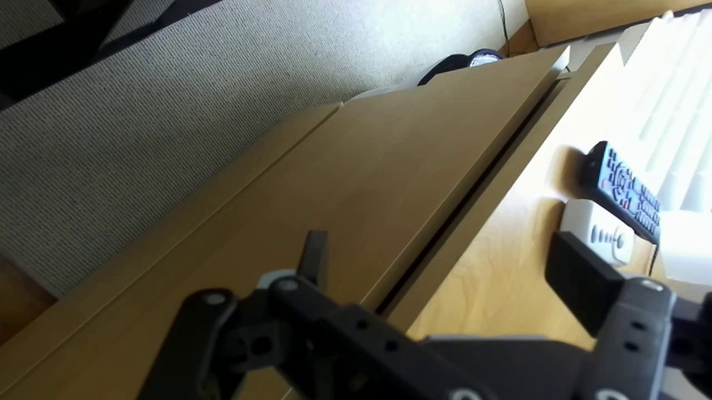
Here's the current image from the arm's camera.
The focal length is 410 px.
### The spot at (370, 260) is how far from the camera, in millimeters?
333 mm

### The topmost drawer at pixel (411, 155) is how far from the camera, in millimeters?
455 mm

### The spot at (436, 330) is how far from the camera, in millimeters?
281 mm

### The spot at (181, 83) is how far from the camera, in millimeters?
857 mm

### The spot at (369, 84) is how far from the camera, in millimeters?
1171 mm

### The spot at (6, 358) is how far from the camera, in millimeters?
615 mm

